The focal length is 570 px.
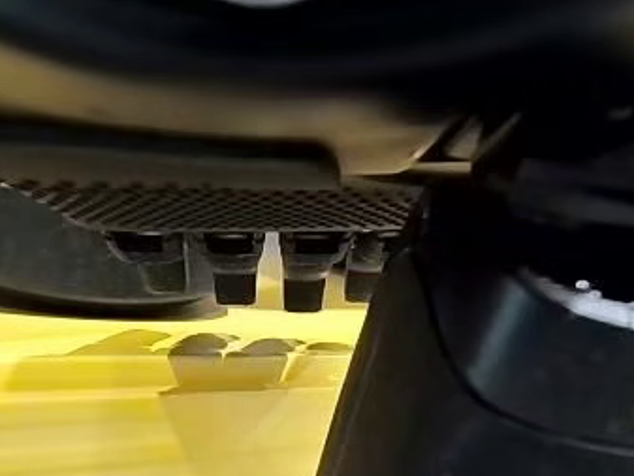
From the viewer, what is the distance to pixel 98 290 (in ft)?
0.618

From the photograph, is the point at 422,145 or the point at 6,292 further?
the point at 6,292

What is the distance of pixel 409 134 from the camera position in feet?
0.193

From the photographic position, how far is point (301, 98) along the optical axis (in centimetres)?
5.3

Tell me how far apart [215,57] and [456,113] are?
2.3 cm

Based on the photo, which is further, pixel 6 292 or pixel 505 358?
pixel 6 292

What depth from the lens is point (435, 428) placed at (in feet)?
0.187

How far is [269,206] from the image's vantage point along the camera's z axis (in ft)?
0.254

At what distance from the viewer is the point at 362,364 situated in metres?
0.070

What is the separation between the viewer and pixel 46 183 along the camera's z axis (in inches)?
2.59

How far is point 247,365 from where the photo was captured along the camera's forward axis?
5.29 inches

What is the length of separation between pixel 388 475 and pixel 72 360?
88 millimetres

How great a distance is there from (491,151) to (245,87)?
25 millimetres

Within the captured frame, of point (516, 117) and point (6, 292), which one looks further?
point (6, 292)

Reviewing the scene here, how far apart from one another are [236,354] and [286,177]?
8.1 centimetres

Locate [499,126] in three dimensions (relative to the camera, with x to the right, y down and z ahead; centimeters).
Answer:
(1.7, -1.0, 5.9)

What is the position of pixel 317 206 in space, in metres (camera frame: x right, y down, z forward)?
(0.000, -0.004, 0.079)

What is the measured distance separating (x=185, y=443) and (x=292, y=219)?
72mm

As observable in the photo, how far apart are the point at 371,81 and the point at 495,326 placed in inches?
0.98

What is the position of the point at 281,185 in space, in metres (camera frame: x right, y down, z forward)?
(-0.004, -0.006, 0.066)

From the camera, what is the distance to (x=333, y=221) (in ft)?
0.285
